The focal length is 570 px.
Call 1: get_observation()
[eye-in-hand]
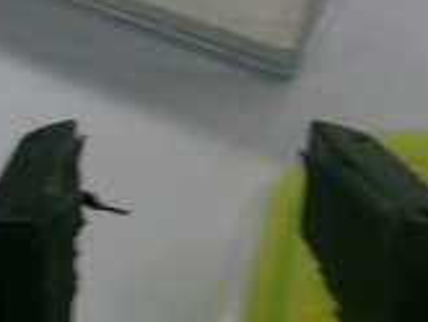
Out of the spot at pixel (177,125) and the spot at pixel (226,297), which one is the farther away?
spot at pixel (177,125)
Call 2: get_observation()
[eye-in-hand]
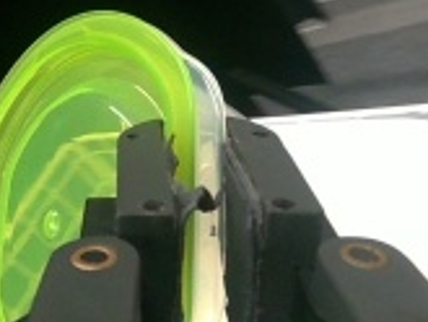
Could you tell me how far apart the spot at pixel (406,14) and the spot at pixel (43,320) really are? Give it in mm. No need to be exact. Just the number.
1834
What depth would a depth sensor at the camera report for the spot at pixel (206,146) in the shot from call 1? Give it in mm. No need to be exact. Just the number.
224
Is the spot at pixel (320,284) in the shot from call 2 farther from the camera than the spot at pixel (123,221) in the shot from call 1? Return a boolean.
False
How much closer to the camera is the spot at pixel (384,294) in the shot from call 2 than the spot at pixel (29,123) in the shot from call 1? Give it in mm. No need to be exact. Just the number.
156
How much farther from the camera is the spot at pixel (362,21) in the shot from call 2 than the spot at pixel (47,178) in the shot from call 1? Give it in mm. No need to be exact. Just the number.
1750
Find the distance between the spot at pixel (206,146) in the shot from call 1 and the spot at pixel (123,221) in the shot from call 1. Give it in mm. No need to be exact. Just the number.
46
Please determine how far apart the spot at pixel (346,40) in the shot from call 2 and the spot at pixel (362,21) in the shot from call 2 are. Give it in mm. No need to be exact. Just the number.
80
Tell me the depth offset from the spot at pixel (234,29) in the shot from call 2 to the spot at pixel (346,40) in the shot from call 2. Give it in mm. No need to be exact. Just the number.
322
